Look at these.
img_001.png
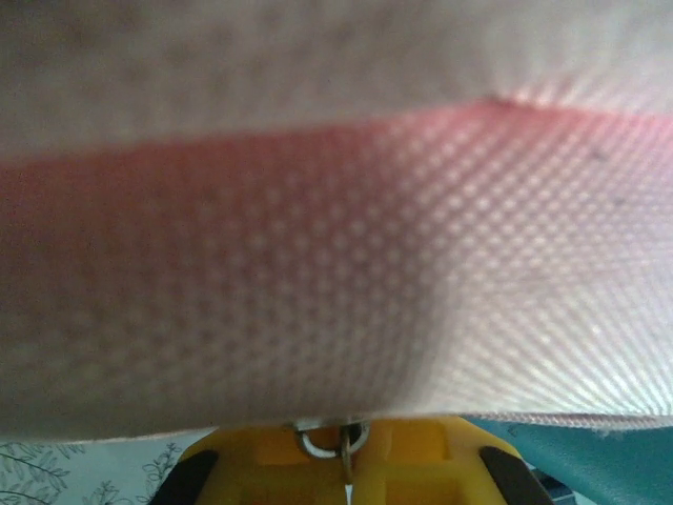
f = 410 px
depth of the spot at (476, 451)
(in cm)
~6.2 cm.

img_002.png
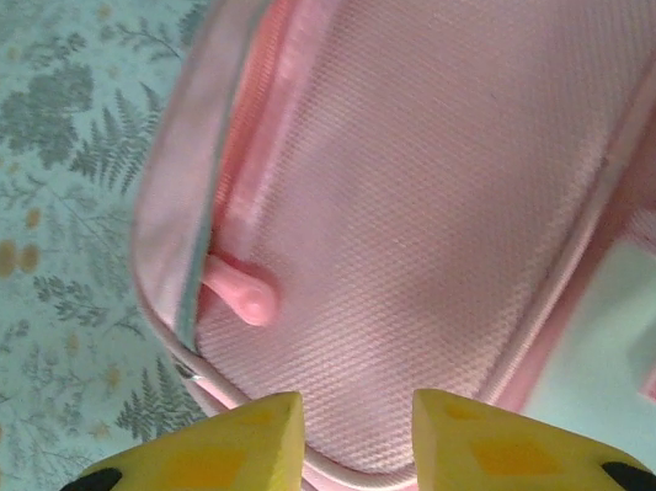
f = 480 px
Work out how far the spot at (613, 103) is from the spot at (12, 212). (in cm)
~53.4 cm.

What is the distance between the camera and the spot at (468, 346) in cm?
~13.5 cm.

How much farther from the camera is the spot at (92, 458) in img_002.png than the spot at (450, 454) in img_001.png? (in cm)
33.6 cm.

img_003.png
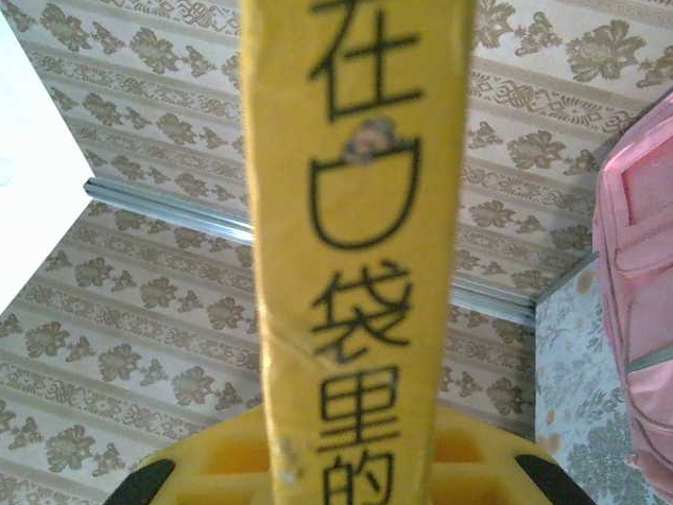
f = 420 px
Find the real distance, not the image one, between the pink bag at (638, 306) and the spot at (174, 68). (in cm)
~65.4 cm.

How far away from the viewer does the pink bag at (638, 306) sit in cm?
~38.5 cm.

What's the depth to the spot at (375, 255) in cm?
~4.1 cm.

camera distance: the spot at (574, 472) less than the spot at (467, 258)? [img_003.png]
Yes.

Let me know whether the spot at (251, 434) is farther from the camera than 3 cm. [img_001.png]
Yes.

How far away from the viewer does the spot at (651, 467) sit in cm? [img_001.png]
~14.6 cm.

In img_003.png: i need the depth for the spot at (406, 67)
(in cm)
~3.5 cm.

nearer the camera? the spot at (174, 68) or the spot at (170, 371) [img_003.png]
The spot at (174, 68).

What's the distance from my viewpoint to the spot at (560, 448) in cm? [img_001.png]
~14.4 cm.

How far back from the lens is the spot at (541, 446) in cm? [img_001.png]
~14.4 cm.

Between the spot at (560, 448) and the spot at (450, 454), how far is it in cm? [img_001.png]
~10.9 cm.

